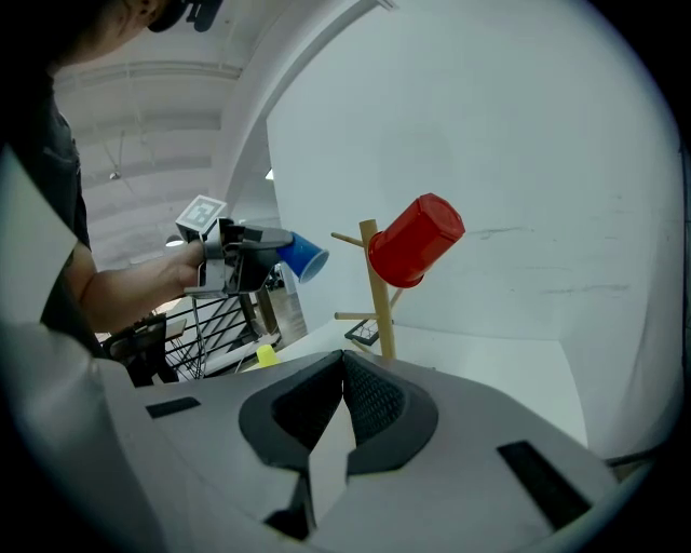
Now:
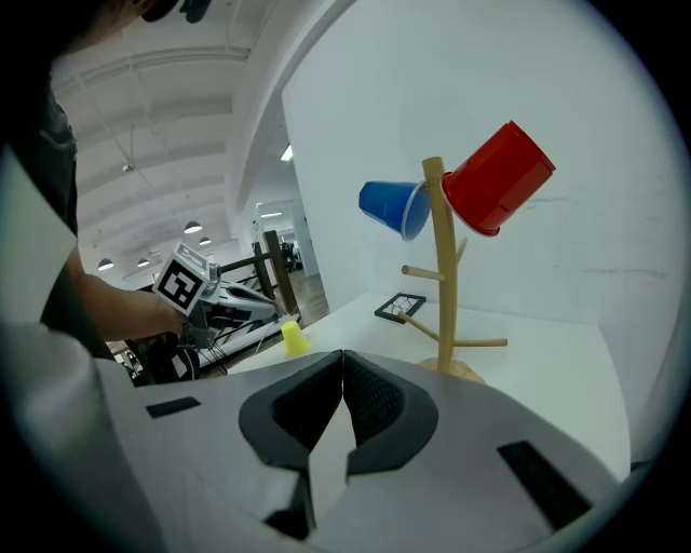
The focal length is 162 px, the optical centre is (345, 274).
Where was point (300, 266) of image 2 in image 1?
[282, 283]
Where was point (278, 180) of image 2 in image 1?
[262, 197]
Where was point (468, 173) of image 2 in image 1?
[384, 241]
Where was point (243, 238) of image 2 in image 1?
hidden
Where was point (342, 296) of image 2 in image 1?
[319, 318]
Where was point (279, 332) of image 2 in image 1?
[255, 354]
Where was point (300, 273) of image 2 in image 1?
[282, 291]
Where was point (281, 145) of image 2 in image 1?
[266, 165]
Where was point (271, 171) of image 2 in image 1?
[255, 188]
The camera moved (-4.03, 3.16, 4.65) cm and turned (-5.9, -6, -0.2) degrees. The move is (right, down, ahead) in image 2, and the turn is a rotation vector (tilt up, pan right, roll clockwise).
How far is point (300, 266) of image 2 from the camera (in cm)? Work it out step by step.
Same point in image 1: (282, 283)
Lens distortion: small
With the camera's turn undone = (282, 283) rotated by (5.9, 6, 0.2) degrees = (301, 266)
Disparity in x = 301 - 300 = 1 px, too small to triangulate
Depth ≈ 539.5 cm
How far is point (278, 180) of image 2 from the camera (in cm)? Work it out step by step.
Same point in image 1: (262, 197)
Lens distortion: too large to triangulate
Depth ≈ 376.8 cm
